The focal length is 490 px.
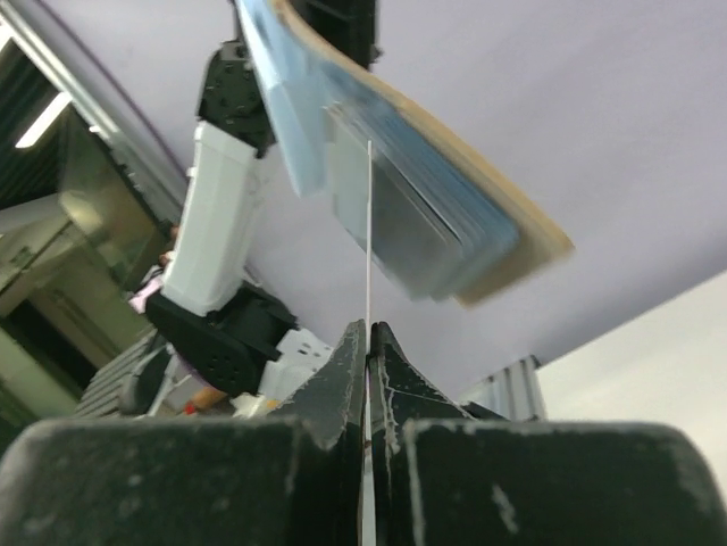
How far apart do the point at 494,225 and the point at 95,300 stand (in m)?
5.38

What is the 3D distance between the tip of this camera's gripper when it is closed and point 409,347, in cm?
67.6

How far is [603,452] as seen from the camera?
32 mm

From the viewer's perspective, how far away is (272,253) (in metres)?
0.78

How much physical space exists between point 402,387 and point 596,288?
2.308 feet

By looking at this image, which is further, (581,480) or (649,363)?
(649,363)

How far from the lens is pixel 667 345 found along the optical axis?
0.59m

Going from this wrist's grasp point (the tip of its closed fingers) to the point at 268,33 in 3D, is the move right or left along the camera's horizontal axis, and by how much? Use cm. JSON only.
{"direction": "left", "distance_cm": 2.8}

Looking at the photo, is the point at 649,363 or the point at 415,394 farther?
the point at 649,363

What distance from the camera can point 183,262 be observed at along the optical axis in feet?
1.41

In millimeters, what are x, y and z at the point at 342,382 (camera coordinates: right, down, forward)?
(-4, 21, 95)

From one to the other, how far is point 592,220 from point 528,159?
0.12m

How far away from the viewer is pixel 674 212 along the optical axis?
25.51 inches

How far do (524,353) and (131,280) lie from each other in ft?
2.12

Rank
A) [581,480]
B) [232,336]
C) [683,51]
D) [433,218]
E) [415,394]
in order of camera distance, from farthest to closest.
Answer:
[683,51] → [232,336] → [433,218] → [415,394] → [581,480]

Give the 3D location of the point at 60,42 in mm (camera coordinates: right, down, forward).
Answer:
(-435, -331, 710)

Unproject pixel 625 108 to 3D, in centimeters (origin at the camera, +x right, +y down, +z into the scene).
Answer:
(33.2, -20.8, 61.2)

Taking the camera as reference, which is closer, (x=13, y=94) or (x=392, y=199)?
(x=392, y=199)

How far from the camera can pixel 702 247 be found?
659mm

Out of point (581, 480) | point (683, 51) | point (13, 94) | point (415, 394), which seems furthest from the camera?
point (13, 94)

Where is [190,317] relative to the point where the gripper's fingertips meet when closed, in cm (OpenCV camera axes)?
(-15.8, 2.3, 29.7)

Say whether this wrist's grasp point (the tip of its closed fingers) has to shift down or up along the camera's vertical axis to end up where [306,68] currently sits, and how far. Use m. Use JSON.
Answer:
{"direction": "up", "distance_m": 0.072}

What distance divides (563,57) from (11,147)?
162.61 inches

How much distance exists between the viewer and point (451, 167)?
0.12m

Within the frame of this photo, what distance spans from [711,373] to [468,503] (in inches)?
24.18

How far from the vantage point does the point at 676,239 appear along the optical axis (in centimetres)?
66.1

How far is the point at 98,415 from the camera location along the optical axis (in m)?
0.73
